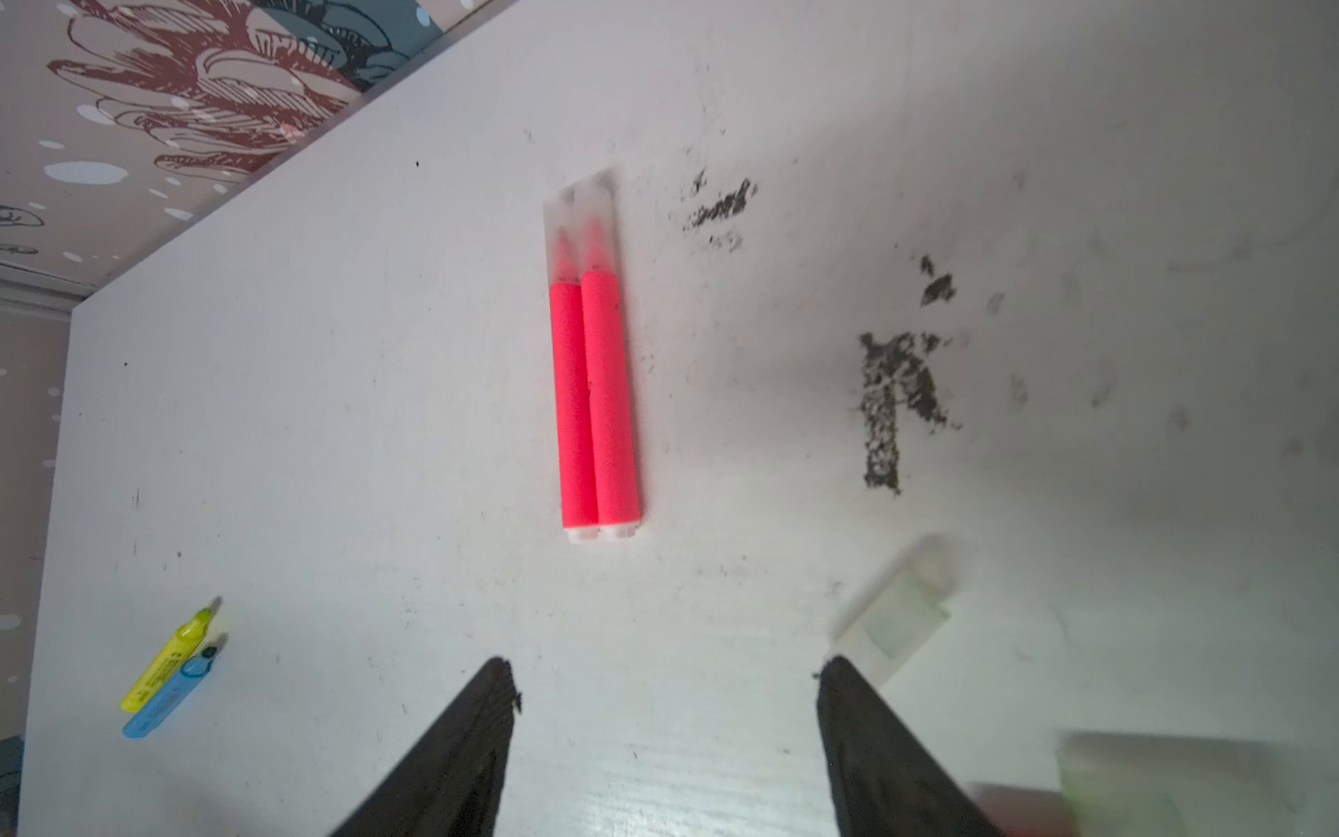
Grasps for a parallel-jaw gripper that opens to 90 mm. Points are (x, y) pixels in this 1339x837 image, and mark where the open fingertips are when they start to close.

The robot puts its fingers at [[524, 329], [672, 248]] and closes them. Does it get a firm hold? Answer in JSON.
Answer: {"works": true}

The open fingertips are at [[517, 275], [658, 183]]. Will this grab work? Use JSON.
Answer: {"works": false, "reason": "slips"}

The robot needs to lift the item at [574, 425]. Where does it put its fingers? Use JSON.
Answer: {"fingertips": [[550, 361], [649, 324]]}

